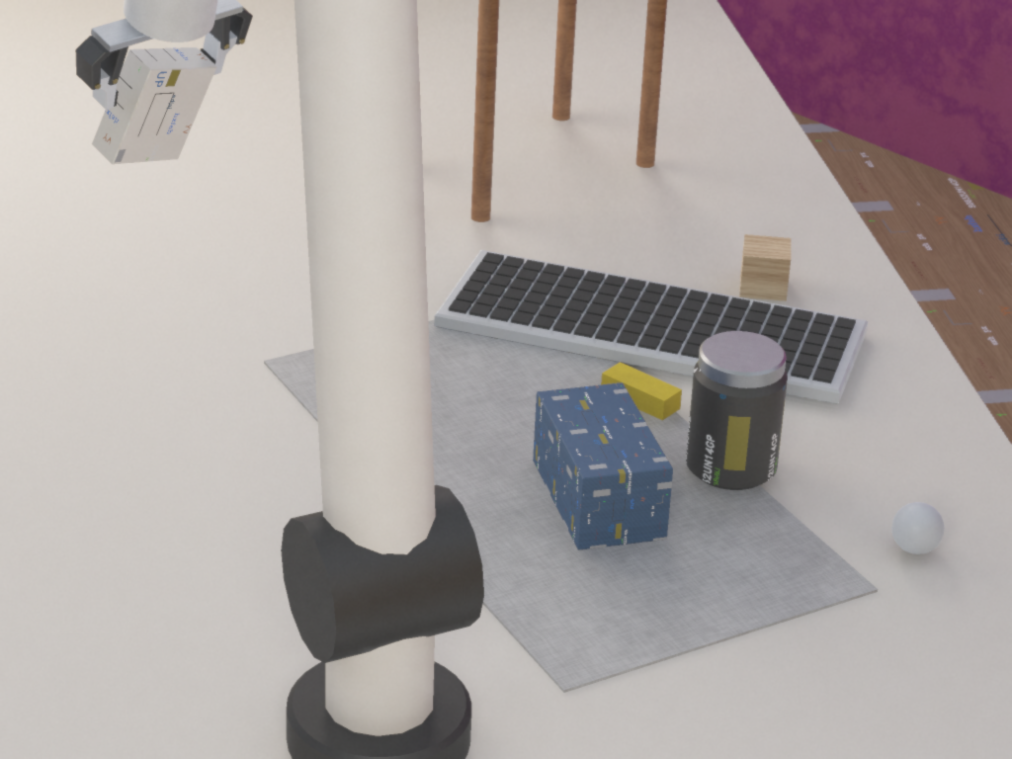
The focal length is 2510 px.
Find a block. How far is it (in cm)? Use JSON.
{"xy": [645, 390], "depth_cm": 207.0}
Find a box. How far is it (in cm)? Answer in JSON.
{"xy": [154, 105], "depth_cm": 186.3}
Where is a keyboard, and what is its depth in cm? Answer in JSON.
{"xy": [642, 320], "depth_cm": 217.5}
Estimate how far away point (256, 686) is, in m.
1.748
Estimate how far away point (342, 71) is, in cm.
145.7
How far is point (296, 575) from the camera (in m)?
1.624
